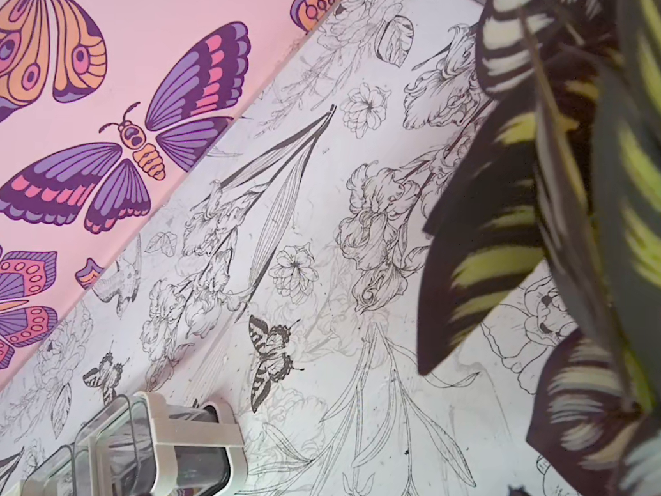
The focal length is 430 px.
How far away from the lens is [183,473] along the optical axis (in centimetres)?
34.4

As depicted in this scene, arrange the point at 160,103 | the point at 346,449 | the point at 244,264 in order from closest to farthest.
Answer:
1. the point at 346,449
2. the point at 244,264
3. the point at 160,103

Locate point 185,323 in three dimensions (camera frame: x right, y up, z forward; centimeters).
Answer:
(-17.1, -8.3, 50.2)

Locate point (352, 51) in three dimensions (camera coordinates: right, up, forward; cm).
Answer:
(2.5, 20.9, 50.9)

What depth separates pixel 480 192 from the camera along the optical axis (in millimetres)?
99

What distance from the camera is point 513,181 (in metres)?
0.10

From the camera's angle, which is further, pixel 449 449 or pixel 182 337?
pixel 182 337

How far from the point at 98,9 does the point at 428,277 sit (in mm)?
520

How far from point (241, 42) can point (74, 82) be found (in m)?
0.20

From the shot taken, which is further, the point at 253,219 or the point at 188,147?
the point at 188,147

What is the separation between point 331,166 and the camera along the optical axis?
0.46 m

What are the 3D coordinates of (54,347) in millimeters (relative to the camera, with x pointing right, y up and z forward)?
(-414, -140, 636)

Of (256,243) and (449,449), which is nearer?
(449,449)

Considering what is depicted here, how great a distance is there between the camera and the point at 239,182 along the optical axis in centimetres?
53.6

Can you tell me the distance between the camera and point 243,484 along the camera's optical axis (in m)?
0.38

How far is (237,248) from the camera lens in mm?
499

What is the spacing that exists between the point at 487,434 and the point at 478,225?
244 mm

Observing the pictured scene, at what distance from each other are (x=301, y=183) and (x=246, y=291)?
0.412 feet

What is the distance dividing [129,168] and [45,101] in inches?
4.73

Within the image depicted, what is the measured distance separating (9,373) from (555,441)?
85.1cm

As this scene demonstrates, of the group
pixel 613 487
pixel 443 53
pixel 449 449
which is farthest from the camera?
pixel 443 53

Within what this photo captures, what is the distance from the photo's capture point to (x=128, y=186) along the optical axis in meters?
0.61

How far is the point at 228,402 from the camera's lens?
42.9cm
